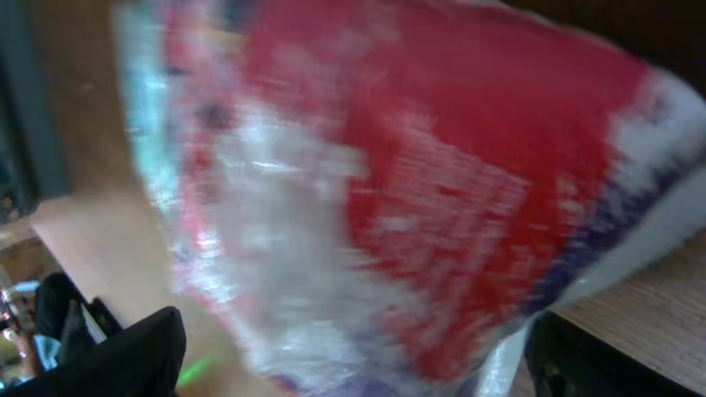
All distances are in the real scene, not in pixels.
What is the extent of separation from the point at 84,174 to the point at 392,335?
44.3 centimetres

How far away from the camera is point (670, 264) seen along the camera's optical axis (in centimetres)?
9.2

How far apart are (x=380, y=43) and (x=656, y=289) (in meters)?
0.098

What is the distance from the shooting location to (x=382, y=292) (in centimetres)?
7.5

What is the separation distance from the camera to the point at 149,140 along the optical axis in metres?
0.171

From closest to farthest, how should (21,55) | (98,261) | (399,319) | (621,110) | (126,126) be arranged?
(621,110) → (399,319) → (126,126) → (21,55) → (98,261)

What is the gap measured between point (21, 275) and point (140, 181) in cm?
203.5

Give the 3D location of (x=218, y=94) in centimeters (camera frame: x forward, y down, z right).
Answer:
(9.3, -2.7, -3.4)

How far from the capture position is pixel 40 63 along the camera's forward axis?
37.7 cm

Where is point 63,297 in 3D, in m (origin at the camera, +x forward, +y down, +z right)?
(1.492, 0.422, -1.207)

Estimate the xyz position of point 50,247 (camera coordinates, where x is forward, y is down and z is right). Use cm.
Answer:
(66.2, 9.4, -56.0)

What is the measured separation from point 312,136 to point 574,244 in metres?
0.053

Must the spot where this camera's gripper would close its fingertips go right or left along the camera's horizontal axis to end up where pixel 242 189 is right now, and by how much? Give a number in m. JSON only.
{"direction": "left", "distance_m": 0.028}

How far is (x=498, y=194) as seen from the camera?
0.200 ft

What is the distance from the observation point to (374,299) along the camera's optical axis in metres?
0.076

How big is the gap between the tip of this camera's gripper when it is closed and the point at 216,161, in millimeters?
58

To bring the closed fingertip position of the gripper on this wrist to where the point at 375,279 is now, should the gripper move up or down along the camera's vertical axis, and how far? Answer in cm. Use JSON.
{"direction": "up", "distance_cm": 1.8}

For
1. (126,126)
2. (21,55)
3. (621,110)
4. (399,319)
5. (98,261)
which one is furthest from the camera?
(98,261)

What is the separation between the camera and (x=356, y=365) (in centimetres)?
8.6

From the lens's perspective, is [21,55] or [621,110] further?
[21,55]

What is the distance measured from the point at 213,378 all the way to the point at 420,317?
32.3 cm

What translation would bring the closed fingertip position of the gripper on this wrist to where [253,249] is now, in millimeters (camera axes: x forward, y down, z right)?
(0, -21, -25)

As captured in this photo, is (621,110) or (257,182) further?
(257,182)

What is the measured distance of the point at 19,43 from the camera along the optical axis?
0.359m

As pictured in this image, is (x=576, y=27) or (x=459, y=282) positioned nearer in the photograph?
(x=459, y=282)

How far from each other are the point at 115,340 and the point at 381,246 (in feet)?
0.194

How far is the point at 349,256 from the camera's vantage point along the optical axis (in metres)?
0.076
